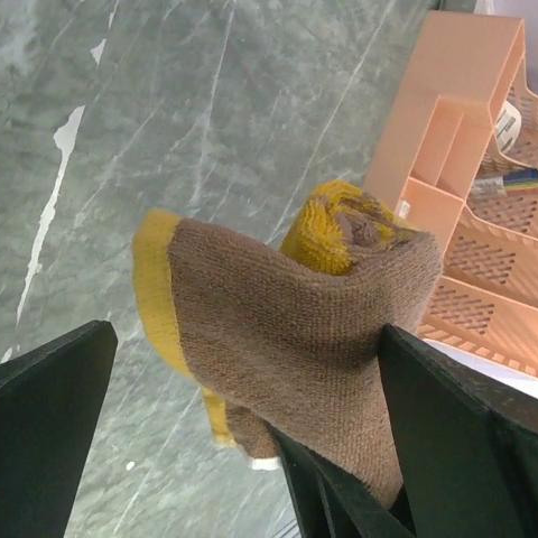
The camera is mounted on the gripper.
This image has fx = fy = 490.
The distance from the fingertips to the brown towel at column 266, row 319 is 1 cm.
